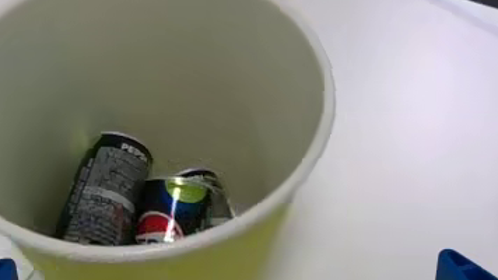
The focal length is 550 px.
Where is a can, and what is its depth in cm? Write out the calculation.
Location: (164, 212)
Endpoints: (138, 207), (206, 216)
Apparent size = √((206 − 138)² + (216 − 207)²) = 69 px
Actual size ≈ 4.8 cm
Distance from the camera = focal length × actual size ÷ apparent size = 550 × 4.8 ÷ 69 = 38.3 cm
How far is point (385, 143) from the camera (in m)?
0.552
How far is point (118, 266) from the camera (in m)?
0.230
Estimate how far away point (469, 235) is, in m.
0.487
